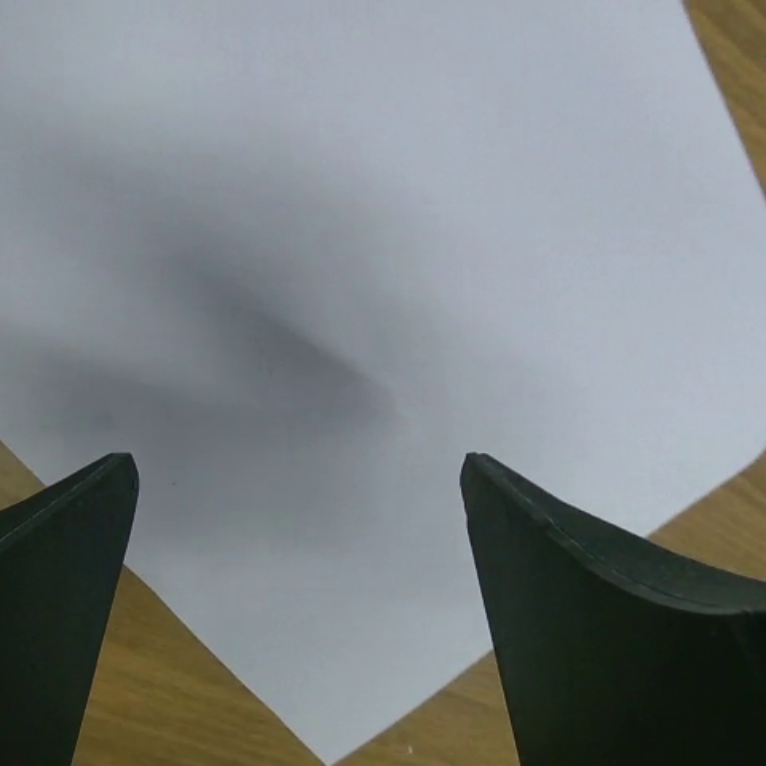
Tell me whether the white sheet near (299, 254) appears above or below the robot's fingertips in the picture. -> above
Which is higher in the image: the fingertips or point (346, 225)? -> point (346, 225)
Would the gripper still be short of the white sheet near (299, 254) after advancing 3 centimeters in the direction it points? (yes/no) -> yes
